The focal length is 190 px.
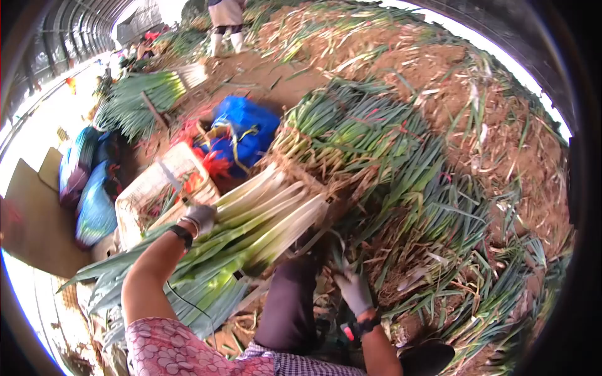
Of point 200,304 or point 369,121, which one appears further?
point 369,121

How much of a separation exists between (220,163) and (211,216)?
0.55 m

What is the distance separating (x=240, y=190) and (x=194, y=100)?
55.16 inches

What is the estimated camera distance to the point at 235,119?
97.9 centimetres

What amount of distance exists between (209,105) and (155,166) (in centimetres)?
88.8

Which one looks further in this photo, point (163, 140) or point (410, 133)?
point (163, 140)

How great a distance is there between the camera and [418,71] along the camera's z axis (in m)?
1.00

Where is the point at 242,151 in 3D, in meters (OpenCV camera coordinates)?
(-0.244, -0.153, 0.991)

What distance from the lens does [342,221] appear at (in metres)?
0.82

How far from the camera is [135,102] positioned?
3.641 ft

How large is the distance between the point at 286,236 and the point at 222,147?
698 mm

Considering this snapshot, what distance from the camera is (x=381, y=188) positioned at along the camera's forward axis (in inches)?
35.37

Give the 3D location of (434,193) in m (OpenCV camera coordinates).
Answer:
(0.737, 0.066, 0.765)

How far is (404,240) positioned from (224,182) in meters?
0.93

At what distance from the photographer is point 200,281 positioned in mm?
380

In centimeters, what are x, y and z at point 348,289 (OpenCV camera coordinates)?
(14.4, 26.2, 39.1)

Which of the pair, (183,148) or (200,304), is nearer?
(200,304)

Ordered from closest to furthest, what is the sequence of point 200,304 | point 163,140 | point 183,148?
point 200,304
point 183,148
point 163,140

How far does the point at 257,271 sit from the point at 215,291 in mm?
187

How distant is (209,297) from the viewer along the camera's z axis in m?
0.37

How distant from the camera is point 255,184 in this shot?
62.2 cm

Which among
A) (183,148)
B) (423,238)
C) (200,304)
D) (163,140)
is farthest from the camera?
(163,140)

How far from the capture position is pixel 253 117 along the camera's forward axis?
3.663 ft
